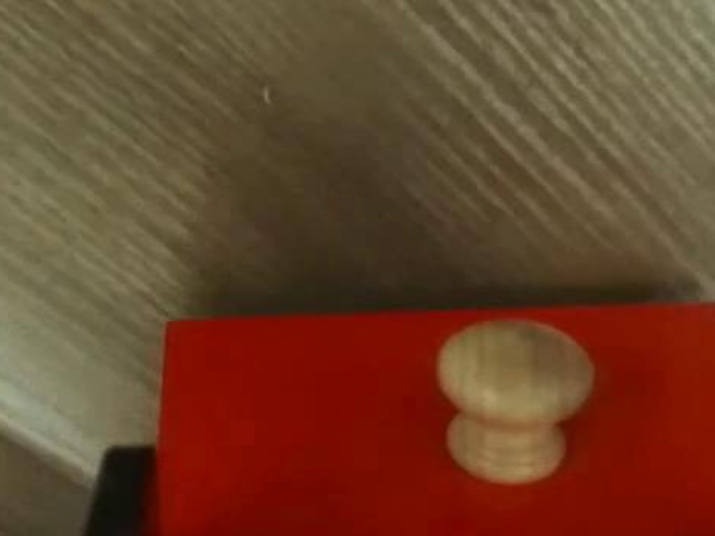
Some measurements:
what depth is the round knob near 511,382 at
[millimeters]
180

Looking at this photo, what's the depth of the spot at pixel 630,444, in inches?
7.4

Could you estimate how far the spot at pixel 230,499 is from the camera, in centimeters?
17.3

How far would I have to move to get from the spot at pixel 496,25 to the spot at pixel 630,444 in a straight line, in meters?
0.079

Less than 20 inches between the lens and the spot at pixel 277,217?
yes

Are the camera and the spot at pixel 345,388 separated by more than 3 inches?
yes

